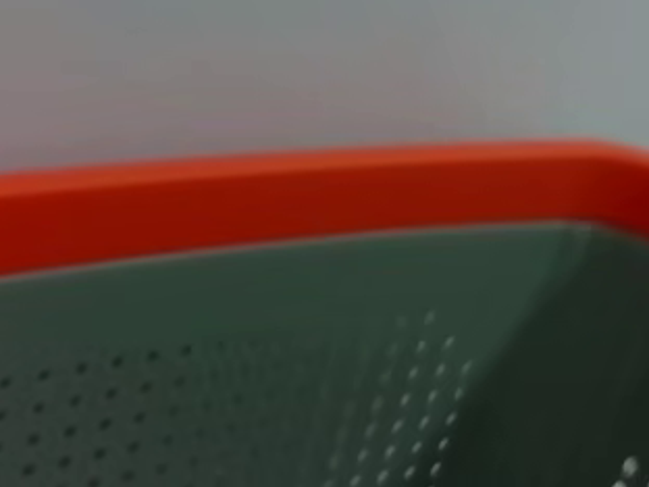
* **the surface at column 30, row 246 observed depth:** 29.8 centimetres
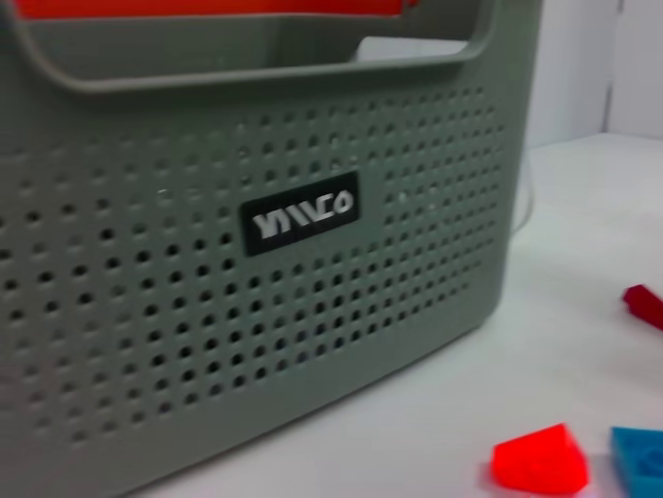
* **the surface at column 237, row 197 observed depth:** 22.9 centimetres
